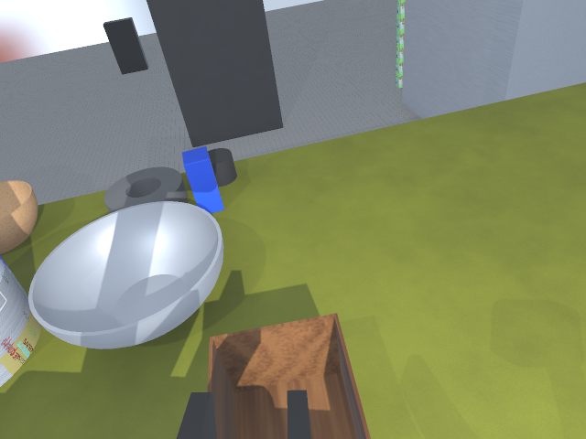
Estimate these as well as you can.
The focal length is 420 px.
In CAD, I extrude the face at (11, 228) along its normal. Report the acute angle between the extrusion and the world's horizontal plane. 13°.
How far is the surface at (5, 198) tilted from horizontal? 71°.
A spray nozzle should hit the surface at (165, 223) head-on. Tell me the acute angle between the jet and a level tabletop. 27°.
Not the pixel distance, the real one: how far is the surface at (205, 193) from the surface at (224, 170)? 46 mm.
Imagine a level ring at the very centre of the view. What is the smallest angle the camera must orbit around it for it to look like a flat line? 37°.
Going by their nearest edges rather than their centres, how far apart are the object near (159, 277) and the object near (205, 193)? 39 mm.
